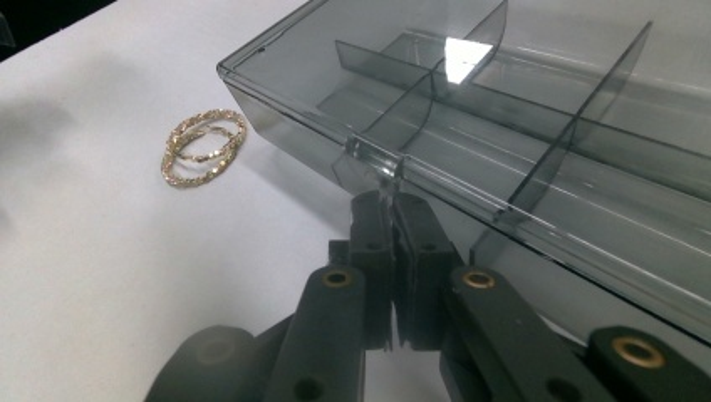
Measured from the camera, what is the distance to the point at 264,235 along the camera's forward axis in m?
0.15

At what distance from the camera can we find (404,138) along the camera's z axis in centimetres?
16.4

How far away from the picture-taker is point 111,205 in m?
0.19

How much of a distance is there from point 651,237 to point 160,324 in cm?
17.6

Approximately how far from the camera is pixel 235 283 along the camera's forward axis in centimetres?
14.4

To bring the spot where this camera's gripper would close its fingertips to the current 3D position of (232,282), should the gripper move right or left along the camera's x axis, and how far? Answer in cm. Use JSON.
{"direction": "left", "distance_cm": 5.8}

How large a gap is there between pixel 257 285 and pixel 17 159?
0.23m

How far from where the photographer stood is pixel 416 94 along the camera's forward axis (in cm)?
15.7

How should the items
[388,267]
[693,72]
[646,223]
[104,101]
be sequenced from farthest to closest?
[104,101]
[693,72]
[646,223]
[388,267]

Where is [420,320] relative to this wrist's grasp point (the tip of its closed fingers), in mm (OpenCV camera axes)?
(5, 19, -36)

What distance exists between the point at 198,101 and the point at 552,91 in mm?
201

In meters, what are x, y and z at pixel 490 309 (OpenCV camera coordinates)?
(0.023, 0.018, 0.062)

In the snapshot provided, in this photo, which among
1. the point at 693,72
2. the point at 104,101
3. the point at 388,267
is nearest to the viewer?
the point at 388,267

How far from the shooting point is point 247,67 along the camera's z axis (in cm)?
15.6

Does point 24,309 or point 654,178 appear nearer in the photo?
point 654,178

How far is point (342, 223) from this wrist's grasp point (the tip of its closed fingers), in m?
0.04

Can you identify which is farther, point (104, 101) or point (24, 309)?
point (104, 101)

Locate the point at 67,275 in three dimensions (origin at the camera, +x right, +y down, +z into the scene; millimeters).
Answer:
(-135, 35, 170)

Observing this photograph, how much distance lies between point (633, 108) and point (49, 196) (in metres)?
0.30

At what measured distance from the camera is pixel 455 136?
16.0 cm

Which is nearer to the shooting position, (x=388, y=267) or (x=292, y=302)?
(x=388, y=267)

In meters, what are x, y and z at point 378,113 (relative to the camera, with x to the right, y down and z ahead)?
(0.011, -0.043, 0.180)

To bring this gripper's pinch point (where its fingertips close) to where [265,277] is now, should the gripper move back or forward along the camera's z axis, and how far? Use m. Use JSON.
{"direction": "forward", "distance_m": 0.030}

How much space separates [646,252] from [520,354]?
0.298ft

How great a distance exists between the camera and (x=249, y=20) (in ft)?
0.93

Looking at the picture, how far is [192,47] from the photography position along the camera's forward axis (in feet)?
0.92

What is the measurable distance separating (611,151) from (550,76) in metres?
0.05
